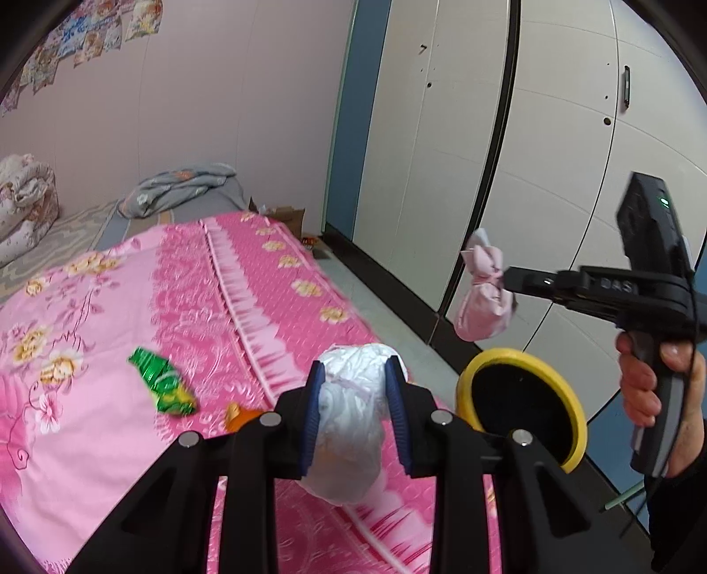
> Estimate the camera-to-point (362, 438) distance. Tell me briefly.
About 4.0 in from the camera.
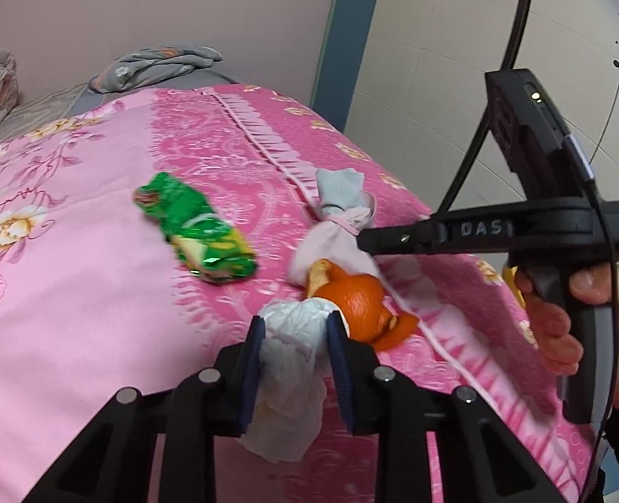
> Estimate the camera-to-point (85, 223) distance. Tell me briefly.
About 7.0 in from the camera.
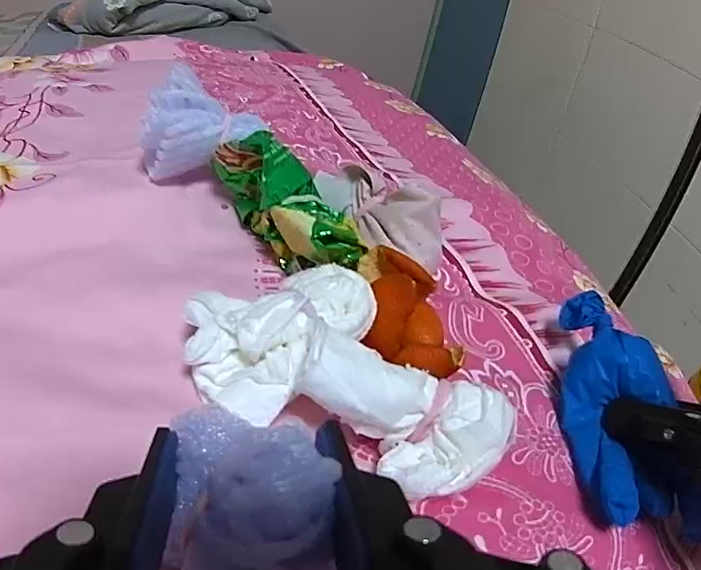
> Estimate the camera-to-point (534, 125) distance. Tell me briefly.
About 49.8 in from the camera.
